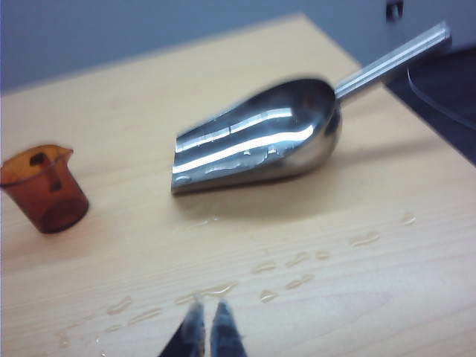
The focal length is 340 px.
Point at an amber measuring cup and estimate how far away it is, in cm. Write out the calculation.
Location: (44, 190)
Edges: (30, 148), (56, 232)
Apparent span = √((56 - 30)² + (232 - 148)²) = 88 px
Actual span ≈ 8.1 cm
Distance from the camera = focal length × actual span / apparent span = 340 × 8.1 / 88 = 31.3 cm
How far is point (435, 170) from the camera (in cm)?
27.6
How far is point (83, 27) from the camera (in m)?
1.45
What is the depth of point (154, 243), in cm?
27.4
